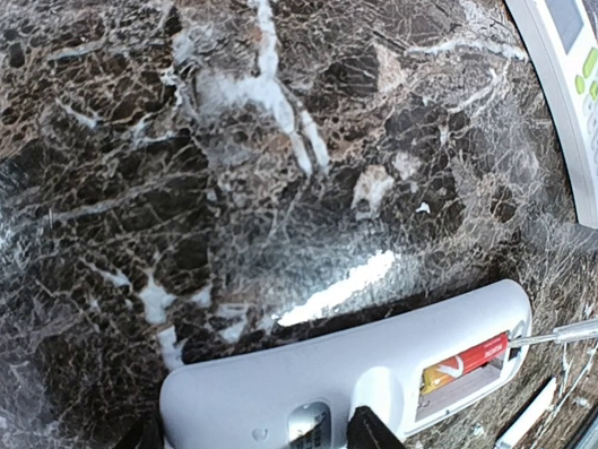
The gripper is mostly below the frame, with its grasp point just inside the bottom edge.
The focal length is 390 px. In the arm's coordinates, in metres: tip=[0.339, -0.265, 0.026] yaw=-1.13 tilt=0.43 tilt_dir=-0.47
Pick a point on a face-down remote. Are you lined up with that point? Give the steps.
Face-down remote: at (337, 387)
Spot straight below the gripper: (257, 429)
Error right in the picture ≈ 0.020 m
Error up in the picture ≈ 0.012 m
Picture right, in the arm's axes = (cos(yaw), sin(yaw)) = (cos(-1.13), sin(-1.13)) = (0.427, -0.904)
Picture up, in the arm's axes = (-sin(yaw), cos(yaw)) = (0.904, 0.427)
Move = error right × picture right + error up × picture up = 0.020 × (0.427, -0.904) + 0.012 × (0.904, 0.427) = (0.019, -0.013) m
New position = tip + move = (0.339, -0.265) + (0.019, -0.013) = (0.358, -0.278) m
Length of the move = √(0.019² + (-0.013)²) = 0.023 m
Lined up (within 0.02 m)? 0.023 ≥ 0.02, so no
